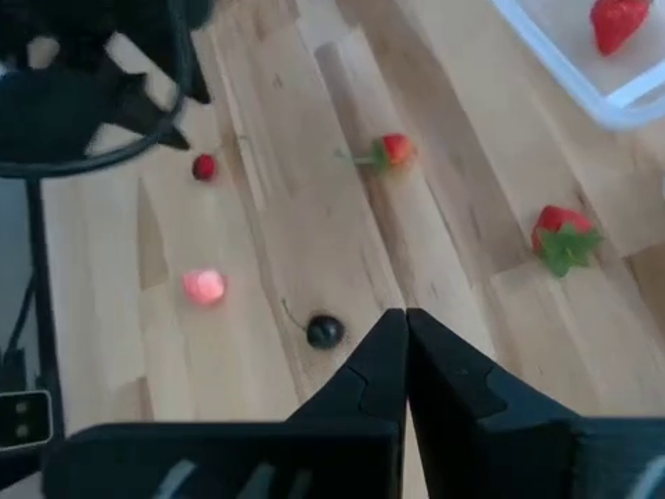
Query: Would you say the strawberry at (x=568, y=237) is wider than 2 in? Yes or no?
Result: No
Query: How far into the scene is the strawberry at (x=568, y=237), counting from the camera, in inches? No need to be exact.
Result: 10
